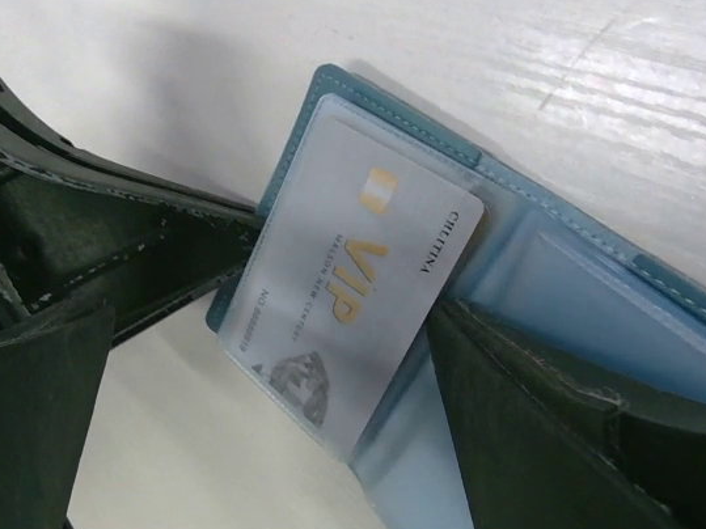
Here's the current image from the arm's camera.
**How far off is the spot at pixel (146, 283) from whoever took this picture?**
0.178 m.

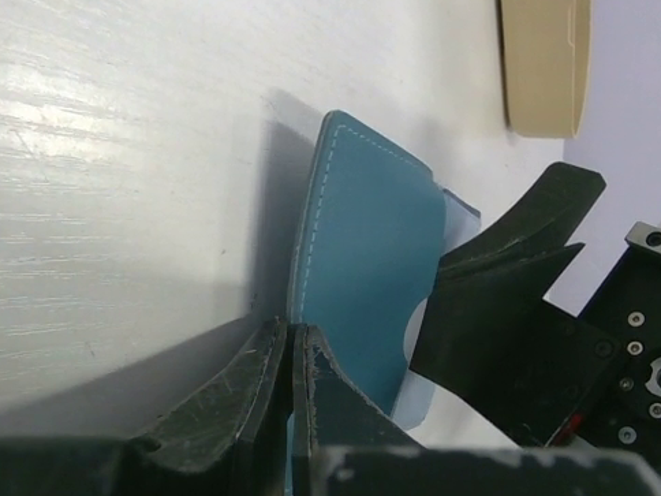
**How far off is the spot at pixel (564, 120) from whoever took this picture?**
0.395 m.

